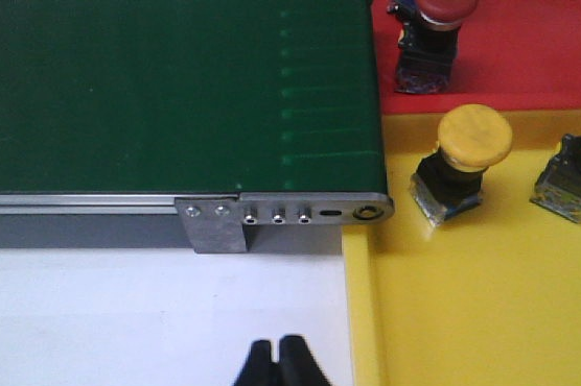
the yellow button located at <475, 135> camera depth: 26.5 cm
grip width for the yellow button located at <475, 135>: 3.7 cm
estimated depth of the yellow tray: 30.3 cm
